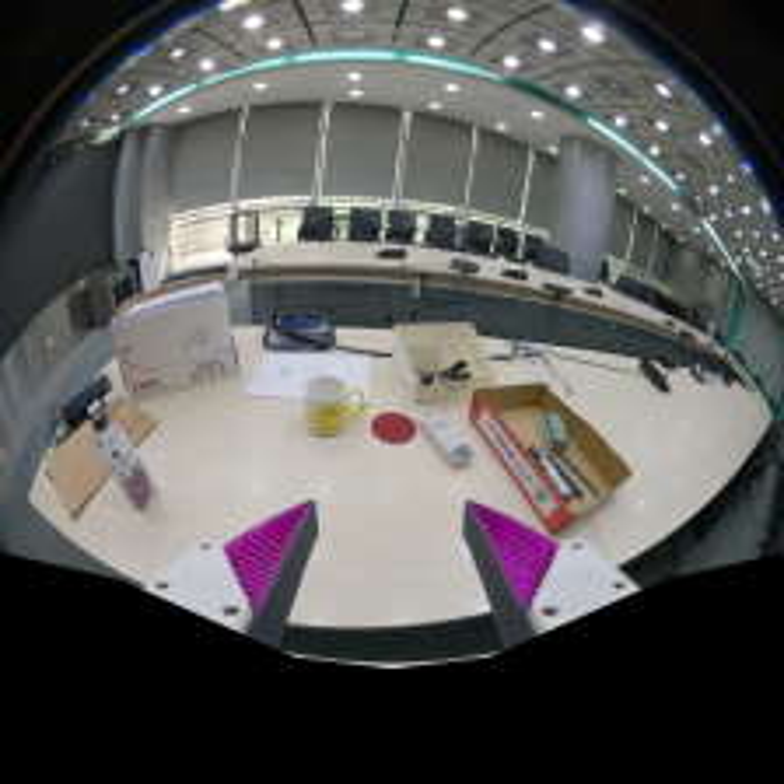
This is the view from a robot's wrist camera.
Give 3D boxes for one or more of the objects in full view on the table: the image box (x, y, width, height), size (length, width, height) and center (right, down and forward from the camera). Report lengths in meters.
- white remote control: [420, 410, 52, 59]; [0.135, 0.048, 0.027]; [0.100, 0.092, 0.583] m

